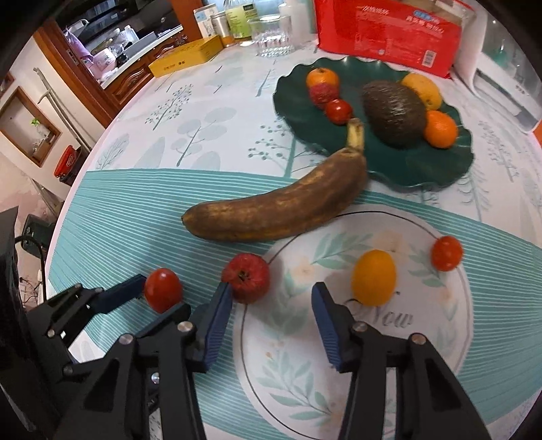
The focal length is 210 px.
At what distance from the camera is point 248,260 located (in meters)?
0.131

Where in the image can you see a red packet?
(389, 30)

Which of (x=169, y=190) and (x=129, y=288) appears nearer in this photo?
(x=129, y=288)

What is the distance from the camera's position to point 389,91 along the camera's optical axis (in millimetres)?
127

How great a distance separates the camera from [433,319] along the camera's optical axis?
0.377ft

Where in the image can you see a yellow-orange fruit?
(373, 277)

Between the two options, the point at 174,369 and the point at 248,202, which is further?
the point at 248,202

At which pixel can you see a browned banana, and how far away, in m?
(280, 210), 0.132 m

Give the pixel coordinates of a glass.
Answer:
[271, 34]

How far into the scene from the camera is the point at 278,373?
124 millimetres

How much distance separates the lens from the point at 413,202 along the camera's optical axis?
0.150m

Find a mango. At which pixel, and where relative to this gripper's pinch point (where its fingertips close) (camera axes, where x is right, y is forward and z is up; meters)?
(422,90), offset (0.171, 0.016, 0.200)

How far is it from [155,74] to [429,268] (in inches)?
26.62

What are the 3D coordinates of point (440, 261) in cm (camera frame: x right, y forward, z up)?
(12.6, 11.7, -2.2)

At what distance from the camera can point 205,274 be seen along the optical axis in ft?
0.524

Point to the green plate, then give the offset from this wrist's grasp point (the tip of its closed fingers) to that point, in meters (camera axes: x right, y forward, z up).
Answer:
[416, 169], offset (0.131, 0.020, 0.095)

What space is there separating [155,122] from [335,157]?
0.989 ft

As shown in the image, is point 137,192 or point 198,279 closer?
point 198,279

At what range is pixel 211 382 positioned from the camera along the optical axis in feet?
0.417

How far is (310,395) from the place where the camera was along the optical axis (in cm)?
11.4

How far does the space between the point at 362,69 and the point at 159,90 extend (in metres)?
0.403

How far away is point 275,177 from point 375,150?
0.332 feet

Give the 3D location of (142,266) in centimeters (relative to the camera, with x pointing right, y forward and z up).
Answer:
(-12.7, 17.2, -3.3)
